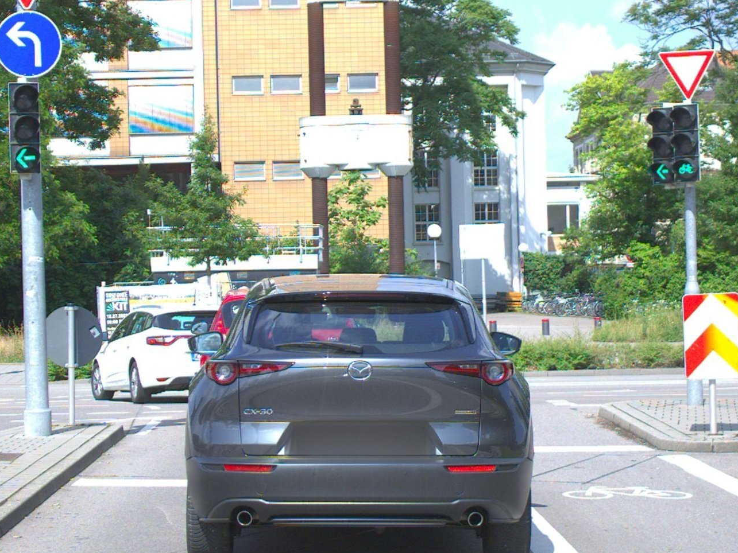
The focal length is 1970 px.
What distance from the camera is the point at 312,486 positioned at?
30.1 ft

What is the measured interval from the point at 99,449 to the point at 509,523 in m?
7.97

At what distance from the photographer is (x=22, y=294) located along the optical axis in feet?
217

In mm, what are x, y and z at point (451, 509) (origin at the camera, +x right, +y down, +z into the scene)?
(388, 1094, 9310)

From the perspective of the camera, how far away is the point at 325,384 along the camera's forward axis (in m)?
9.33

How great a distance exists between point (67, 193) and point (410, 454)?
50034 millimetres

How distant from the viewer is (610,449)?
17761mm

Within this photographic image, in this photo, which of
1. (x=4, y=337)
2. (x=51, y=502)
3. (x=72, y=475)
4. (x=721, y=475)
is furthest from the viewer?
(x=4, y=337)

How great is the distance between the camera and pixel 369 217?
71.9 metres

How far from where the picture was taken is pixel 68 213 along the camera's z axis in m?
57.3

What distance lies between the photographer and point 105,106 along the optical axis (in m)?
62.4

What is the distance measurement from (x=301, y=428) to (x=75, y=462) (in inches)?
242

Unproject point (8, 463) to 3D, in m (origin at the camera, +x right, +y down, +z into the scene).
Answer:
(-2.73, 1.41, 14.85)

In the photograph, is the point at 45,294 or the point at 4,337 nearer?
the point at 4,337

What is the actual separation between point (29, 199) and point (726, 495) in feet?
147

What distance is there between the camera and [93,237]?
192 feet

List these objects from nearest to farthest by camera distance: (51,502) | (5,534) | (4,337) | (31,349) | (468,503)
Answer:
(468,503)
(5,534)
(51,502)
(31,349)
(4,337)

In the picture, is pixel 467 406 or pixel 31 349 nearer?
pixel 467 406

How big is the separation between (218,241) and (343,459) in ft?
117

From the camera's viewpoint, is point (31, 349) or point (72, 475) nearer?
point (72, 475)

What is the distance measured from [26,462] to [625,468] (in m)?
4.80

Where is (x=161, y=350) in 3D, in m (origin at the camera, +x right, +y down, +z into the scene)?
(-2.97, 1.06, 28.04)

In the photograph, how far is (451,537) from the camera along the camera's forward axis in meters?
9.34
